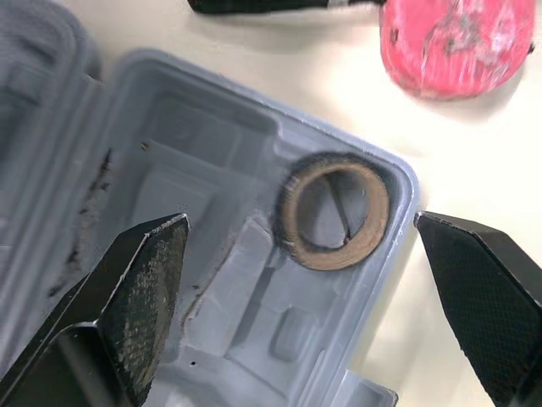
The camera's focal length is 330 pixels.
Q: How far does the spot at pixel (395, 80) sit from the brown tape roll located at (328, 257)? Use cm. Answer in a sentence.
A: Going straight from the brown tape roll located at (328, 257) to the spot at pixel (395, 80) covers 7.3 cm.
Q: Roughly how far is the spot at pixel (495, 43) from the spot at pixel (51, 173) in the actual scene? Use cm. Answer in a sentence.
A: The actual distance between the spot at pixel (495, 43) and the spot at pixel (51, 173) is close to 16.3 cm.
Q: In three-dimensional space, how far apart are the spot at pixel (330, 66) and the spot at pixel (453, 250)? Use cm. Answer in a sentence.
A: The spot at pixel (453, 250) lies at a distance from the spot at pixel (330, 66) of about 8.2 cm.
